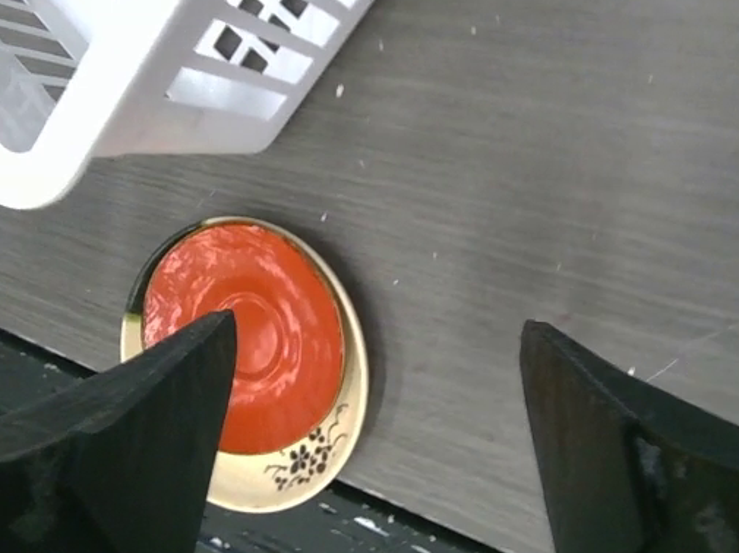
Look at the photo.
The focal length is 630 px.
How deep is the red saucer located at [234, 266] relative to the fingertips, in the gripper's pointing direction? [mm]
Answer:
Approximately 116 mm.
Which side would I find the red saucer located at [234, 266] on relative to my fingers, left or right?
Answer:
Hmm, left.
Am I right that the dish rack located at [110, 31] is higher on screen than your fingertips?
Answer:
Yes.
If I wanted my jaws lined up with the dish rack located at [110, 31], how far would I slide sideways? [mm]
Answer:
That's 74 mm to the left.
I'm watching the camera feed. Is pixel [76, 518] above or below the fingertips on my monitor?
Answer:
Pixel [76, 518] appears below the fingertips in the image.
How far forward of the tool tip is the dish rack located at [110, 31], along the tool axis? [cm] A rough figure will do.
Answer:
The dish rack located at [110, 31]: 8 cm.
